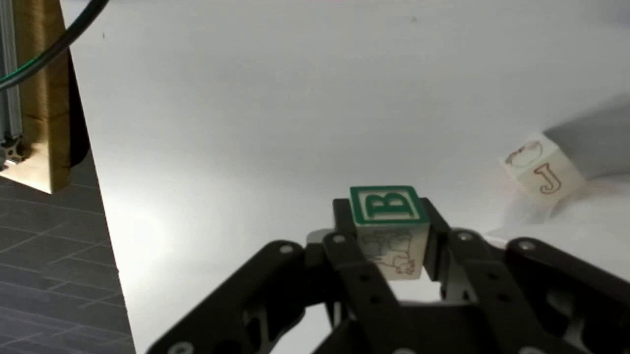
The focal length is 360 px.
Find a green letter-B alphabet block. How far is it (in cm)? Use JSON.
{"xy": [390, 230], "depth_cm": 14.2}
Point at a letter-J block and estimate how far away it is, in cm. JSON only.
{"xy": [546, 170], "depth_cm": 21.4}
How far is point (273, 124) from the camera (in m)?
0.266
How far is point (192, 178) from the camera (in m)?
0.302
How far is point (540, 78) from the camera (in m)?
0.220
